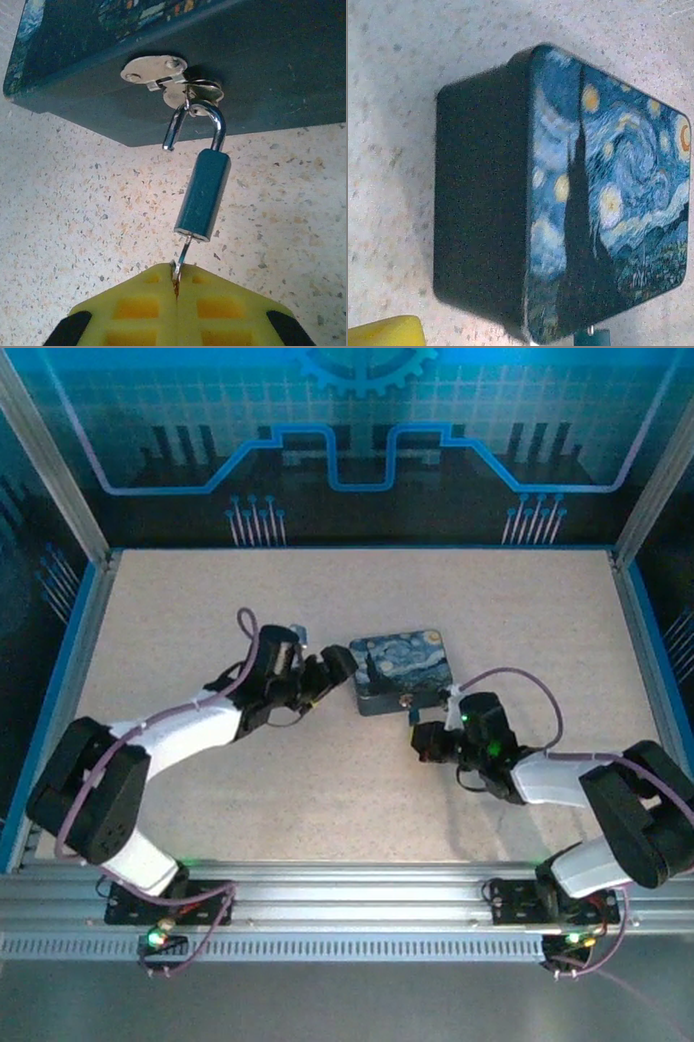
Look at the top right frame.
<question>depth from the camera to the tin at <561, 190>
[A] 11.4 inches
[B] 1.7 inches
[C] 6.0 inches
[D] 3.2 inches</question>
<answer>[C]</answer>
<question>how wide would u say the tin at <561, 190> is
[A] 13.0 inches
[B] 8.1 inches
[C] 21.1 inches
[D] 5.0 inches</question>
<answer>[D]</answer>
